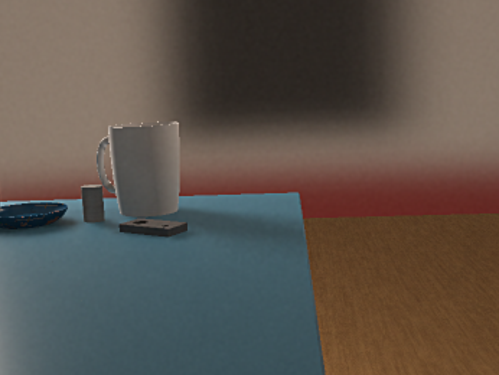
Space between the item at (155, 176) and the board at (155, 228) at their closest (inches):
2.1
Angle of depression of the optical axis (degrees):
9
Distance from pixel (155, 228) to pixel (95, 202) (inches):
4.9
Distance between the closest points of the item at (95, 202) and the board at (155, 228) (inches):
2.5
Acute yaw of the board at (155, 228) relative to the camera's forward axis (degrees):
59
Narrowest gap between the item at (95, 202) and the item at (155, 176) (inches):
0.9
